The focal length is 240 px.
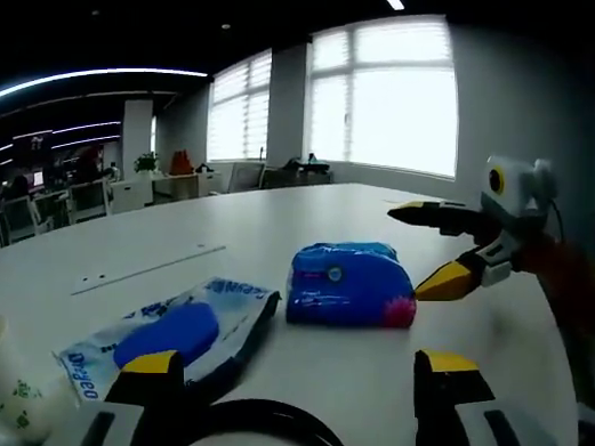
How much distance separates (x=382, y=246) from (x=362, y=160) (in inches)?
90.14

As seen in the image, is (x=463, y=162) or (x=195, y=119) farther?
(x=195, y=119)

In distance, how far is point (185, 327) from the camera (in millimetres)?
185

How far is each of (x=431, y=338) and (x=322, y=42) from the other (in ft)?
10.822

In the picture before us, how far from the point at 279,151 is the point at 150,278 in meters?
3.014

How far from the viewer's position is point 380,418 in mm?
119

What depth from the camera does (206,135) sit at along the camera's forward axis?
418.5 centimetres

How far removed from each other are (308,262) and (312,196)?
0.845 m

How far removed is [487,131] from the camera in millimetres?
1405

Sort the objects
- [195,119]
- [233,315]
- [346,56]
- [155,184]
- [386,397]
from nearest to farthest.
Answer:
[386,397] < [233,315] < [346,56] < [155,184] < [195,119]

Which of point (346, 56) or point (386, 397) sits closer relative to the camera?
point (386, 397)

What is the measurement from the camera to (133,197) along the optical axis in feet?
8.182

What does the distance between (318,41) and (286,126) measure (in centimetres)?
126.9

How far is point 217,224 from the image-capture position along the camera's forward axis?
1.988 ft

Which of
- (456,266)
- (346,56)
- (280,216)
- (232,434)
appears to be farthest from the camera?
(346,56)

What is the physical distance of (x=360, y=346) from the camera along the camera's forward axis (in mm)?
197

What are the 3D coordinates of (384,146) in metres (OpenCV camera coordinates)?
(0.841, -0.764, 2.189)

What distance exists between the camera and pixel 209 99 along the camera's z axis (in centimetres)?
410.1

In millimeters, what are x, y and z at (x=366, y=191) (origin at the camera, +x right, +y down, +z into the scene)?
(404, -193, 1391)

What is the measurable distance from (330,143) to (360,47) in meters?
1.233

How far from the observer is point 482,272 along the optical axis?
146 millimetres

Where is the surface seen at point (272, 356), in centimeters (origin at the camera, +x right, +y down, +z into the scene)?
(-2.3, 11.5, 18.6)

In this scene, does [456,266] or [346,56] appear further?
[346,56]
